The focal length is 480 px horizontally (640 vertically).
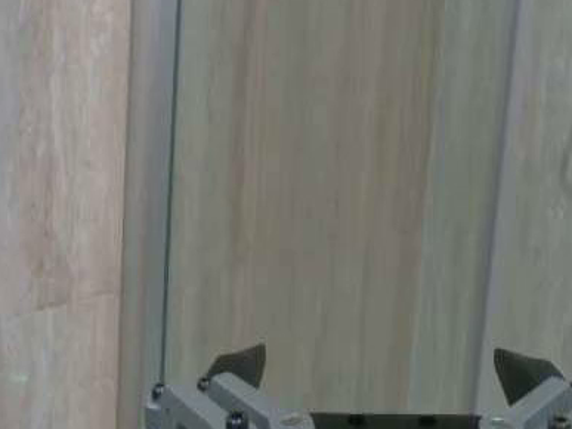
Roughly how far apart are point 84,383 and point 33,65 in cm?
24.6

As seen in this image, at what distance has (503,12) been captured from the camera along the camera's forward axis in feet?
3.36

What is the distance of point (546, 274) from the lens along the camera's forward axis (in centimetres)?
96.6

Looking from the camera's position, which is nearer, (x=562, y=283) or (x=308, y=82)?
(x=308, y=82)

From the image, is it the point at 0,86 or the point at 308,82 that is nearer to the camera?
the point at 0,86

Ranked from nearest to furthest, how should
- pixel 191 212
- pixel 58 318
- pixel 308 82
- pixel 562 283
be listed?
pixel 58 318 → pixel 191 212 → pixel 308 82 → pixel 562 283

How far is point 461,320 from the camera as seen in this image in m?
1.07

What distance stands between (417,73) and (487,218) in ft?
0.95

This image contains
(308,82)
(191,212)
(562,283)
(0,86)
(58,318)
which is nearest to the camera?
(0,86)

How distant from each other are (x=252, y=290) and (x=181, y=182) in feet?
0.59

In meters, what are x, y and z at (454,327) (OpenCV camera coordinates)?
(0.388, 0.196, 1.077)

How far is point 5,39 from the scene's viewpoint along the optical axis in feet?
1.49

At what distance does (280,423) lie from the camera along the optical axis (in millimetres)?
134

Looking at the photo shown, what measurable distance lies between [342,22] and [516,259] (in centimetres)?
55.4

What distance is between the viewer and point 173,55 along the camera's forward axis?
52.8 centimetres

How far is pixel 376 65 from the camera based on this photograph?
0.90 metres

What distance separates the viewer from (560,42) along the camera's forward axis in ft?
3.13

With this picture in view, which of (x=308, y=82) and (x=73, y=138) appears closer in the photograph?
(x=73, y=138)

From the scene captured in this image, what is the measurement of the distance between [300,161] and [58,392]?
39.5 centimetres

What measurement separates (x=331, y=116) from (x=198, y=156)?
0.28 metres

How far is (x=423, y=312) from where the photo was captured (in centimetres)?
111.8

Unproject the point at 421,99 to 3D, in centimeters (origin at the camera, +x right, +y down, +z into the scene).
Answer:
(30.5, -19.4, 105.5)

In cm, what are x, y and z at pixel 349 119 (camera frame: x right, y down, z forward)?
(11.2, -12.6, 84.5)
